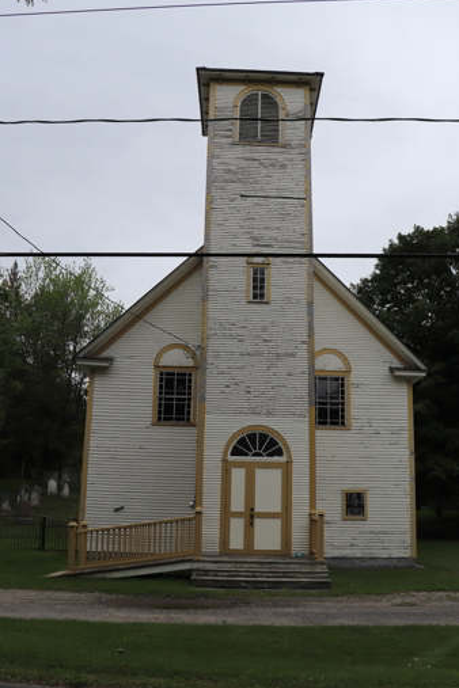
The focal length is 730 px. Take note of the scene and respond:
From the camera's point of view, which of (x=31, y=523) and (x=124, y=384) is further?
(x=31, y=523)

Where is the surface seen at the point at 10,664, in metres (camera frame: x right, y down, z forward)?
(-2.24, 3.27, 7.62)

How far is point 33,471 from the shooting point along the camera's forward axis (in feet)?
165

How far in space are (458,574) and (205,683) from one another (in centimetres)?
1233

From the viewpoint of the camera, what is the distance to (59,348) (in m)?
51.7

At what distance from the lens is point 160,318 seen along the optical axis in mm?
20859

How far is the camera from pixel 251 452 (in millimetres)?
17873

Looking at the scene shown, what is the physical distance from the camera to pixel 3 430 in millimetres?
50764

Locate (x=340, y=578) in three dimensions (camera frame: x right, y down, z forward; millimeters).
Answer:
(2588, 5489, 17272)

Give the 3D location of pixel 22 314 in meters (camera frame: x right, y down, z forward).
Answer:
(-13.98, -2.03, 49.75)

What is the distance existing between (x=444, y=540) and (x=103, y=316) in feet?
102

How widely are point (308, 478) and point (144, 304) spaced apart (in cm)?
678

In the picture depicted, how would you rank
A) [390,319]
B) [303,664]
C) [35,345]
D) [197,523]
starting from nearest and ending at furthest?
[303,664] → [197,523] → [390,319] → [35,345]

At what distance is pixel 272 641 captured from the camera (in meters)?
9.32

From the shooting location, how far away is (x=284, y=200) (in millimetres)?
19197

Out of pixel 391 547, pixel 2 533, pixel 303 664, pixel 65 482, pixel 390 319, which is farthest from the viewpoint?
pixel 65 482

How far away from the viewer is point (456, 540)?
94.1 ft

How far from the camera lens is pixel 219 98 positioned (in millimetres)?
20196

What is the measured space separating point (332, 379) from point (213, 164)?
6.78 m

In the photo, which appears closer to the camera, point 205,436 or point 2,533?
point 205,436

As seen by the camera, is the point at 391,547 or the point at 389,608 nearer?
the point at 389,608

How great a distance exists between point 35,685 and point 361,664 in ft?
11.5

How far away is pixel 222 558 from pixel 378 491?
5.45 meters
